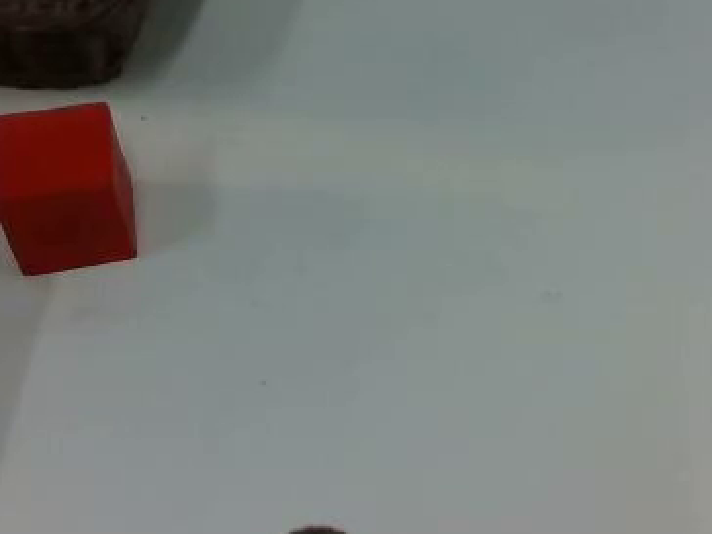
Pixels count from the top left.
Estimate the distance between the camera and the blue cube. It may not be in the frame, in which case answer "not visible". not visible
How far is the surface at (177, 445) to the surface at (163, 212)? Best guess: 12.4 cm.
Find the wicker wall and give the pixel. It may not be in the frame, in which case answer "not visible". not visible
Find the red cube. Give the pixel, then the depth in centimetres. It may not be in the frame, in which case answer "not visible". (67, 184), 47.4 cm
